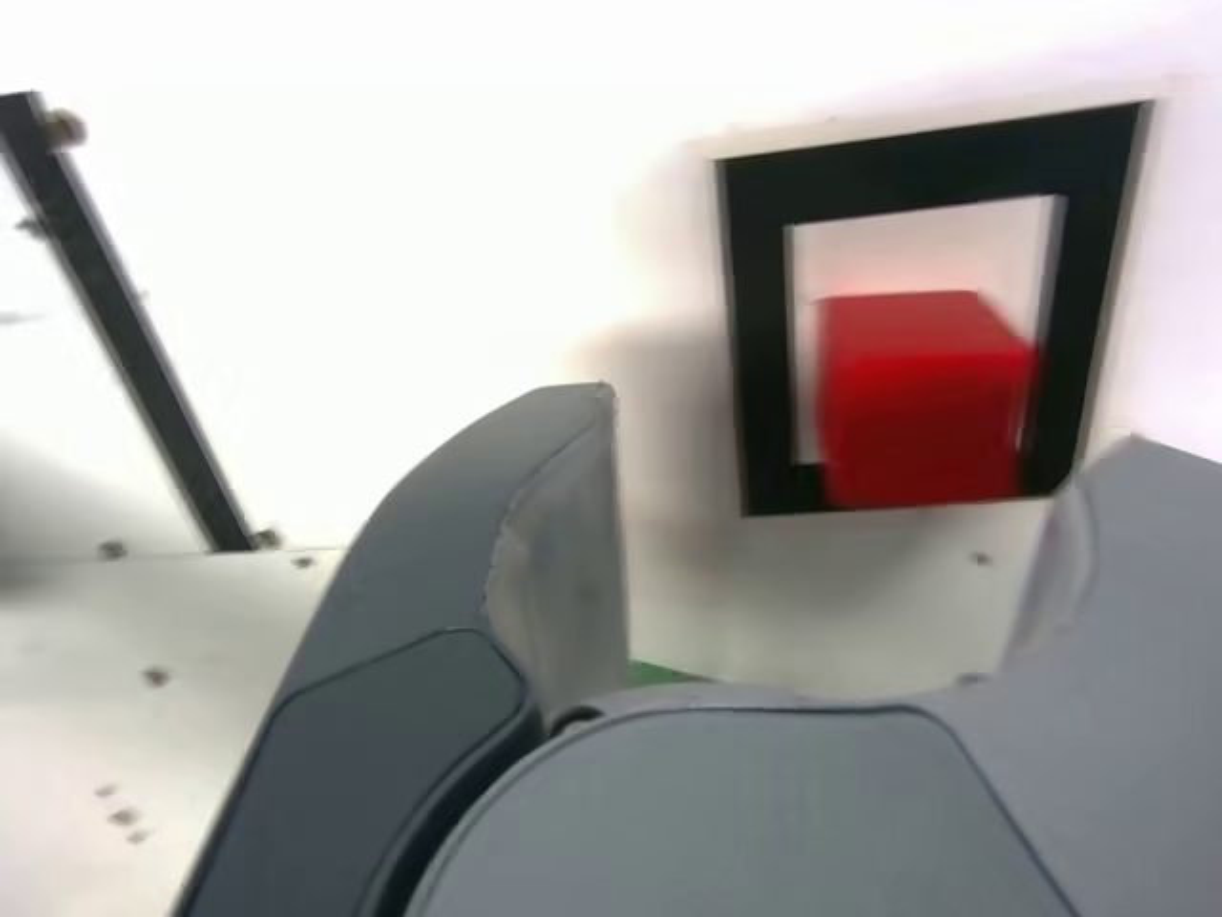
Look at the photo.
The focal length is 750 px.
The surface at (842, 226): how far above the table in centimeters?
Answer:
about 0.0 centimeters
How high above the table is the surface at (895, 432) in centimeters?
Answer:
about 4.5 centimeters
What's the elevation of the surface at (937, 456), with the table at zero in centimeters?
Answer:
about 4.6 centimeters
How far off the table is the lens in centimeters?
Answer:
about 19.5 centimeters
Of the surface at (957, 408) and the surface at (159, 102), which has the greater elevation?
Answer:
the surface at (957, 408)
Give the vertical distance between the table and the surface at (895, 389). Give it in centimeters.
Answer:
about 4.5 centimeters
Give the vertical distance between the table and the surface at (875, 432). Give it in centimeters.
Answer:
about 4.5 centimeters
